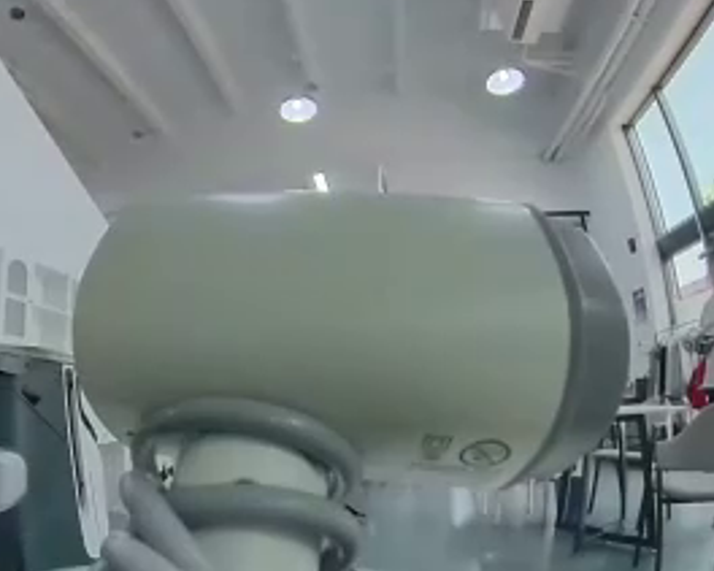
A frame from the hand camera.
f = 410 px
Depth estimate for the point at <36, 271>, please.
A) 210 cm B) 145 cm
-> A
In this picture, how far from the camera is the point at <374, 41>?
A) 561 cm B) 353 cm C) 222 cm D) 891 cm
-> A
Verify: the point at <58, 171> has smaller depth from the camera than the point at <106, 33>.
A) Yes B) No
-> A
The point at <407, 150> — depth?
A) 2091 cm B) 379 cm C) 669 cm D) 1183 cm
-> C
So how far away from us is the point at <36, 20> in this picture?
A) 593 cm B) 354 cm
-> B
